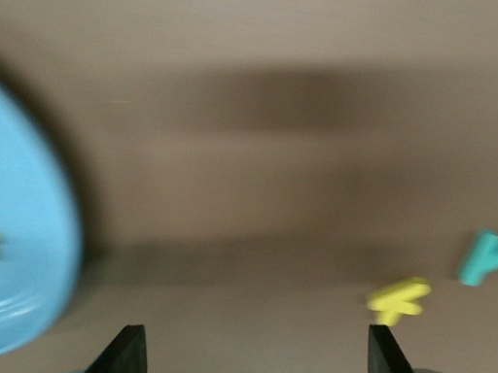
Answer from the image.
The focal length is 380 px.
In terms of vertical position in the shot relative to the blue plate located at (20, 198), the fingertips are further down.
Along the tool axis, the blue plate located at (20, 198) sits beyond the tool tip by 1.6 in.
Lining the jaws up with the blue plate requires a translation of 5.1 in to the left and 2.1 in up.
